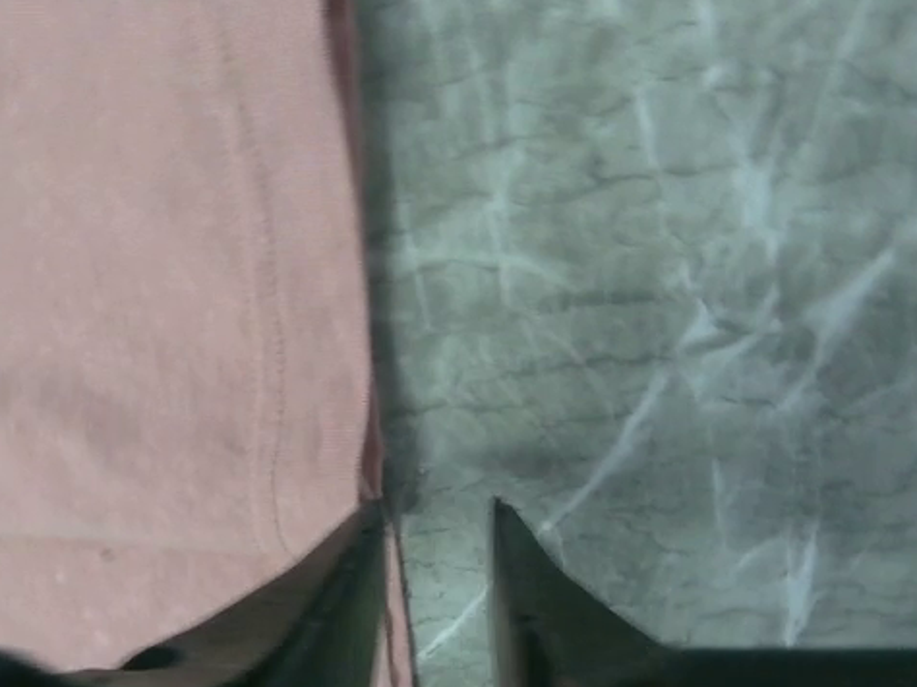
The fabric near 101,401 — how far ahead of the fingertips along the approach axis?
3.4 centimetres.
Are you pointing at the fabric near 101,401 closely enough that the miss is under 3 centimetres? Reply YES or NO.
NO.
